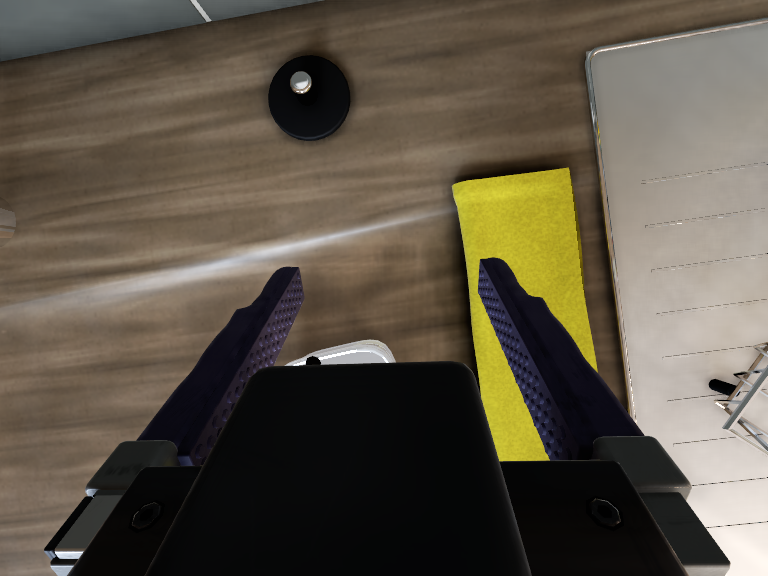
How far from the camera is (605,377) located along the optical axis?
1.034 ft

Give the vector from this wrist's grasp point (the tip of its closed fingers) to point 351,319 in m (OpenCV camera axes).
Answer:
(-0.031, 0.032, 0.157)

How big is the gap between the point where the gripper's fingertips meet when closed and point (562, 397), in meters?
0.096

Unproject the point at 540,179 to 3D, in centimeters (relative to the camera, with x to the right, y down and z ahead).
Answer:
(12.9, -9.0, 30.2)

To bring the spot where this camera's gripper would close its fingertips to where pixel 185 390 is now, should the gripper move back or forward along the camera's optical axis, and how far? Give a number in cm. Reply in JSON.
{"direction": "back", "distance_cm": 7.4}

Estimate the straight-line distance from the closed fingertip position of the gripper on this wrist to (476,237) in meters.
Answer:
0.160

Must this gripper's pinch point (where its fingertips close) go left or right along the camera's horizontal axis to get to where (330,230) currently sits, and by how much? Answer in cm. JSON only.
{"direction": "left", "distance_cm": 5.0}

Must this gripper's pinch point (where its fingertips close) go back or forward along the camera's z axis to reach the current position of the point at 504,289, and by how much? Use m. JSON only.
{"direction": "back", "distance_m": 0.034}

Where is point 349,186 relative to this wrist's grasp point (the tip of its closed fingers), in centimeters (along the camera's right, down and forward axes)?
(-3.3, -8.5, 15.4)

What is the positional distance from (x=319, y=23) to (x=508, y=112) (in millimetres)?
182

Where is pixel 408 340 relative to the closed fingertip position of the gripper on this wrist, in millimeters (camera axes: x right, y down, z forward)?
(19, 51, 155)

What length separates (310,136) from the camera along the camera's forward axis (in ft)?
1.037

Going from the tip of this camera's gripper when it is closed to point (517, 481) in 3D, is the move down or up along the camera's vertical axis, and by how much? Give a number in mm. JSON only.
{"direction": "down", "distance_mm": 34}

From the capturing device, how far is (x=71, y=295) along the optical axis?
0.339 metres

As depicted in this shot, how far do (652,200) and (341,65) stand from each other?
0.290 metres

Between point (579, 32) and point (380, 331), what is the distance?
30.5cm

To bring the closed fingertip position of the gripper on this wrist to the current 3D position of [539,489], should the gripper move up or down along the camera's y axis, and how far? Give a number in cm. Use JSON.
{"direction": "down", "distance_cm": 3.5}

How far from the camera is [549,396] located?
0.290ft

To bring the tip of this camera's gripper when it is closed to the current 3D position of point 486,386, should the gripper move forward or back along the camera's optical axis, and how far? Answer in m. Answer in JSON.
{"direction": "forward", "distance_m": 0.143}

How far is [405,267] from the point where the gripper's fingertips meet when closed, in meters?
0.155
